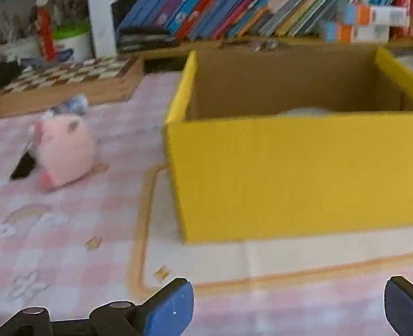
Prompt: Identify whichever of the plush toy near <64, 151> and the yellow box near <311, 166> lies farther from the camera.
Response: the plush toy

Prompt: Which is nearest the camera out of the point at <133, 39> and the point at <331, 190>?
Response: the point at <331, 190>

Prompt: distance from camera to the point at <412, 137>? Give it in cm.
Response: 28.6 cm

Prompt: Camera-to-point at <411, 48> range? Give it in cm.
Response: 76.2 cm

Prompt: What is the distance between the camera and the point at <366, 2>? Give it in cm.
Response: 78.0 cm

